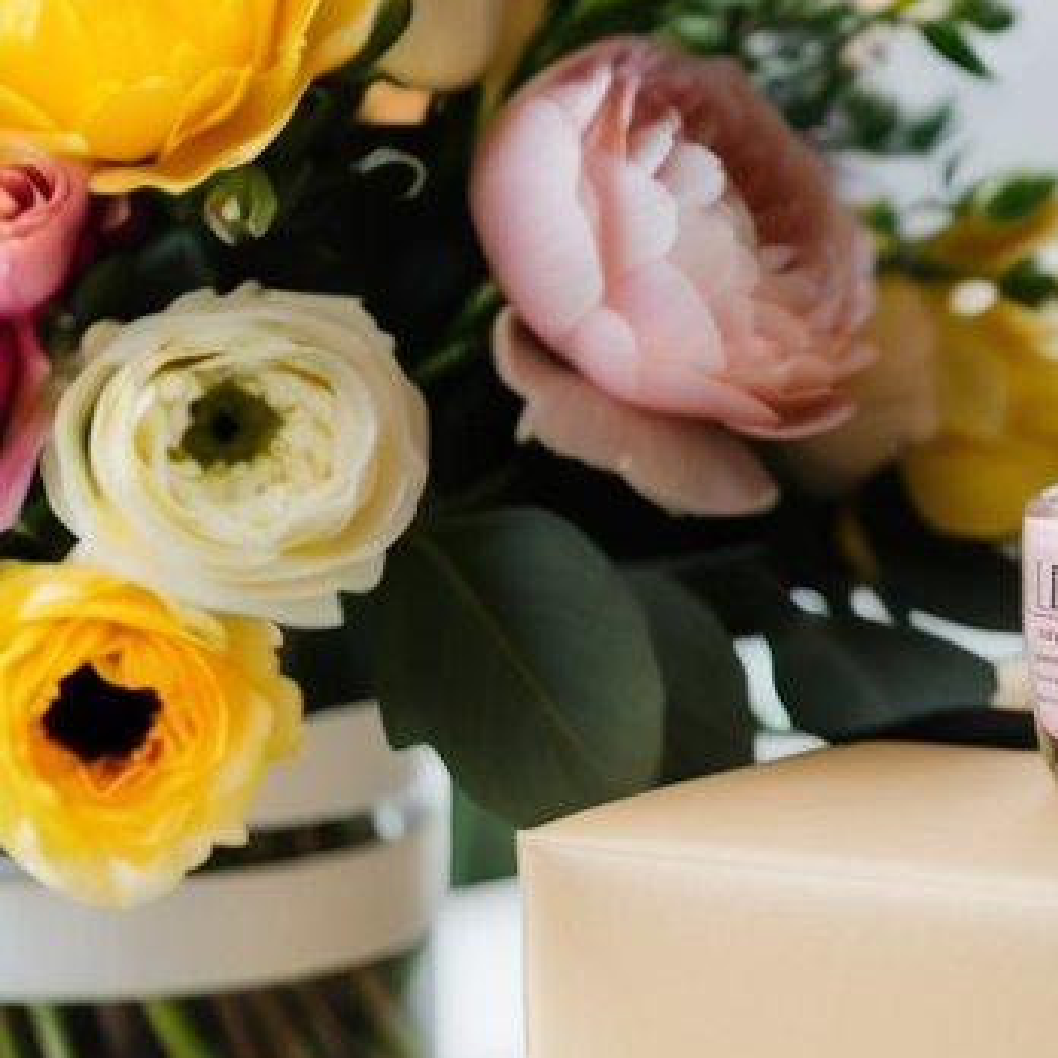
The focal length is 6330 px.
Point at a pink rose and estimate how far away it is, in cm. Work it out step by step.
Pixel: (673, 241)
Endpoints: (518, 89), (843, 408)
Apparent span = sqrt((843 - 518)**2 + (408 - 89)**2) = 455 px
Actual span ~ 6.1 cm
Distance from the camera = focal length * actual span / apparent span = 6330 * 6.1 / 455 = 84.9 cm
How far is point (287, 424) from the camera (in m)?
0.82
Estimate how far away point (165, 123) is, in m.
0.81
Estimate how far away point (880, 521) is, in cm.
92.2
